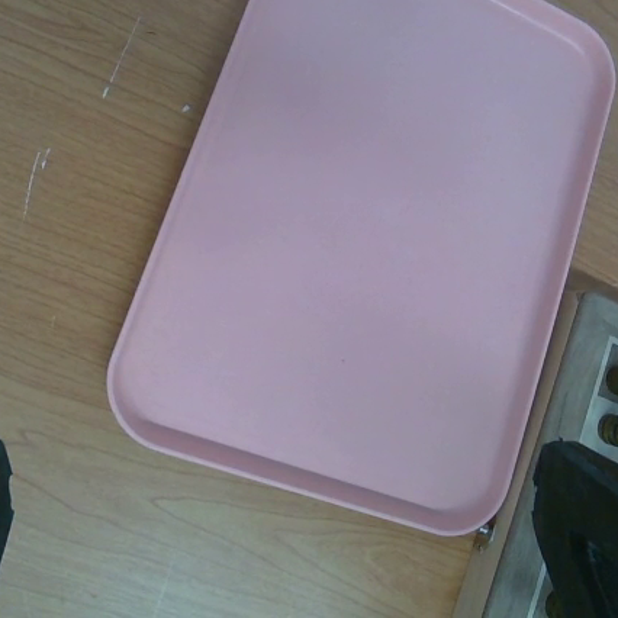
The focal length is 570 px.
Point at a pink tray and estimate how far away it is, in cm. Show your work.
Location: (334, 341)
Opposite edges: (188, 160), (565, 272)
Span in the image = √((565 - 188)² + (272 - 160)²) = 393 px
True span ≈ 22.1 cm
Distance from the camera = focal length · true span / span in the image = 570 · 22.1 / 393 = 32.1 cm
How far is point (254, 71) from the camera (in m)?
0.30
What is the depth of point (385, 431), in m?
0.30
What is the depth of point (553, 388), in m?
0.30
